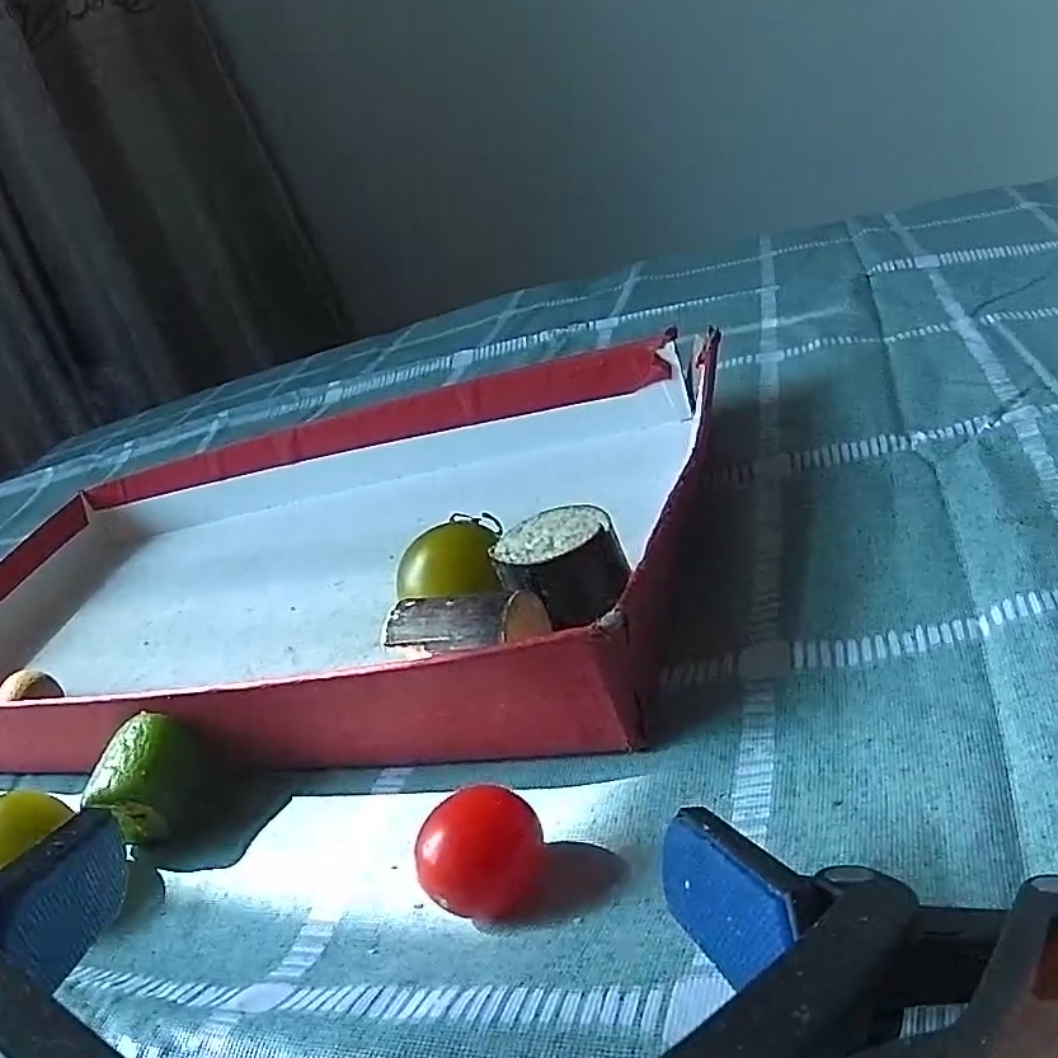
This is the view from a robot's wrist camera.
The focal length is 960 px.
To fit around the small red tomato @ (480, 850), the fingers should spread 1.0 inches.
Comparing the small red tomato @ (480, 850) with the red box, the nearer to the camera is the small red tomato.
Looking through the camera, the green fruit @ (8, 816) is about 9.1 inches away.
